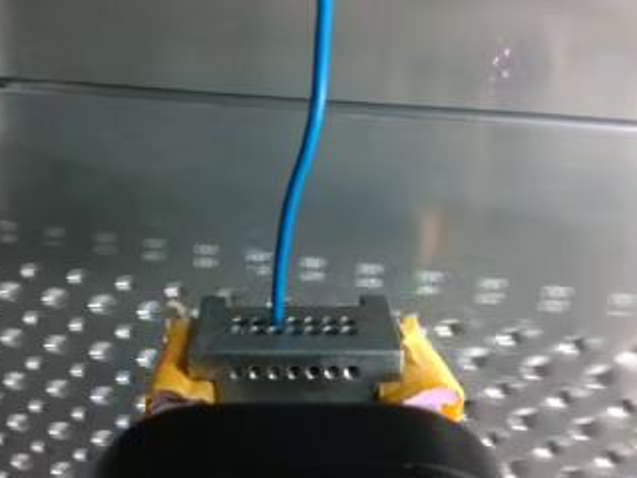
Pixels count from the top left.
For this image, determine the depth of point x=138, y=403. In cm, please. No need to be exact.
24 cm
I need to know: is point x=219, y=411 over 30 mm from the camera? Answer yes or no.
yes
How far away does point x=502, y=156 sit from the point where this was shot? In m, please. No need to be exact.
0.19 m
